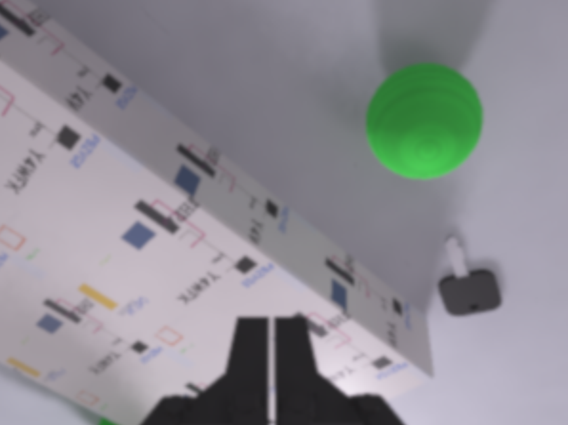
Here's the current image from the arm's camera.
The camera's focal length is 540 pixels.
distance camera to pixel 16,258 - 218 mm
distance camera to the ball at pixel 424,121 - 162 mm
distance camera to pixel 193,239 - 201 mm
